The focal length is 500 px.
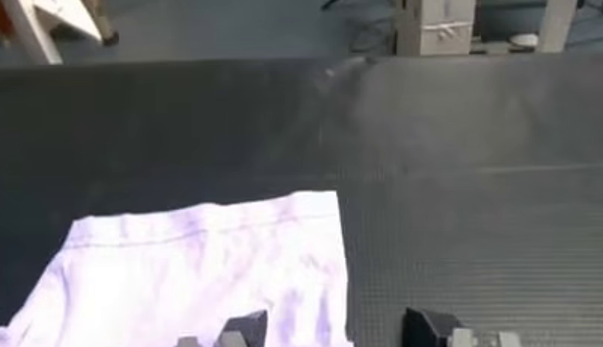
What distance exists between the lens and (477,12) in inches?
80.63

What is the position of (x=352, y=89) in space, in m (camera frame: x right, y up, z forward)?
(0.036, 0.059, 0.358)

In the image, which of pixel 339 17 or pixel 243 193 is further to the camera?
pixel 339 17

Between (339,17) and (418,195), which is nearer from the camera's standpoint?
(418,195)

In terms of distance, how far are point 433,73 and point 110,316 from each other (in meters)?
0.27

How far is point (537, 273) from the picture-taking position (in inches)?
9.17

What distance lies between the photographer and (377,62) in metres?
0.38

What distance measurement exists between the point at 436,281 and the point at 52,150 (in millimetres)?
268

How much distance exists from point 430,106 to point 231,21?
2.05 metres

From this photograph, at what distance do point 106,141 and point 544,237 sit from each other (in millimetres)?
281

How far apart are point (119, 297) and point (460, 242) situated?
0.17 meters

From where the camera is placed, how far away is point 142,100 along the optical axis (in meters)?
0.38

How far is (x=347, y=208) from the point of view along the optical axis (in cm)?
27.7

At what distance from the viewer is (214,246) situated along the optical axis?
0.26m

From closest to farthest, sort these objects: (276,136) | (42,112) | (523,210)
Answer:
(523,210) < (276,136) < (42,112)

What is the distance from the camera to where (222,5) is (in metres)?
2.38

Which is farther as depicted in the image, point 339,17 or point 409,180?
point 339,17

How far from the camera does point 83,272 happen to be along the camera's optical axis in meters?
0.26

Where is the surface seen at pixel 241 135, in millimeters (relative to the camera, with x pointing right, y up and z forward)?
(-39, 25, 334)

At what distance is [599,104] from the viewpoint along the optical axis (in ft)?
1.04

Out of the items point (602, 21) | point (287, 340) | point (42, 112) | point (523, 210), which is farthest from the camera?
point (602, 21)

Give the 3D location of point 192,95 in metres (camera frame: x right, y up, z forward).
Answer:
(-0.081, 0.057, 0.374)

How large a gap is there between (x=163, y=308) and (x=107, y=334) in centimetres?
2.8
